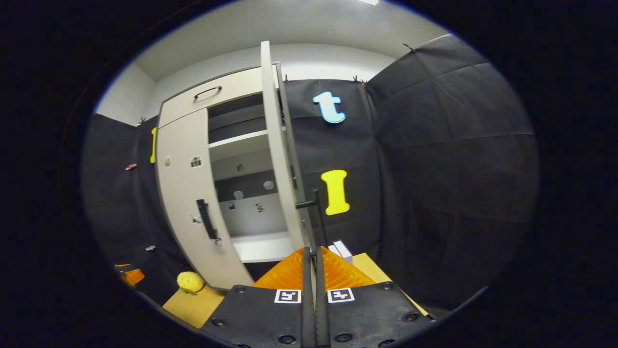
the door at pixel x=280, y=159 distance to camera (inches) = 6.9
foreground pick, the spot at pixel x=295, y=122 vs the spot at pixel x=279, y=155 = spot at pixel x=279, y=155
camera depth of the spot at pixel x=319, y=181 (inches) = 35.5
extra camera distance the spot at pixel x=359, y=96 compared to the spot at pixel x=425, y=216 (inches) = 11.6
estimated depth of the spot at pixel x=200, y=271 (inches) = 14.1
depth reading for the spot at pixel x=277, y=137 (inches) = 6.9
